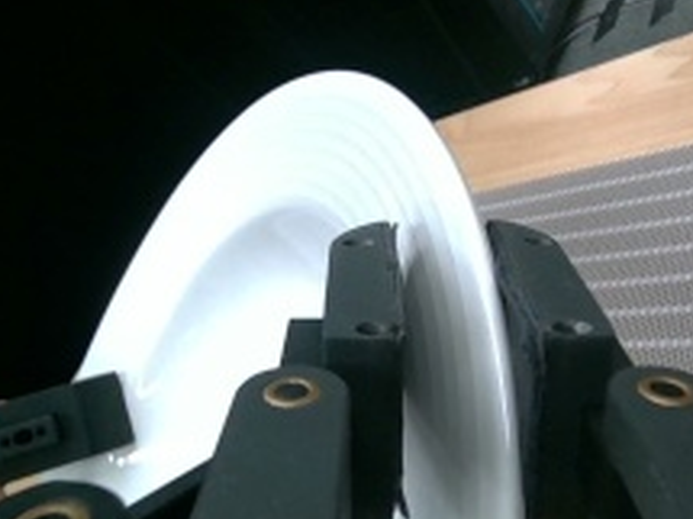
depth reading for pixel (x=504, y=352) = 0.083 meters
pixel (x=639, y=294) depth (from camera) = 0.238 meters
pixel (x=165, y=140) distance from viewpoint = 1.343 meters
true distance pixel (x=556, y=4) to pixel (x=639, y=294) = 1.540 meters
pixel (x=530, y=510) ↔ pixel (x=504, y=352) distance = 0.018 meters
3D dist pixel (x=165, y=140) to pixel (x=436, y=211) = 1.306 meters
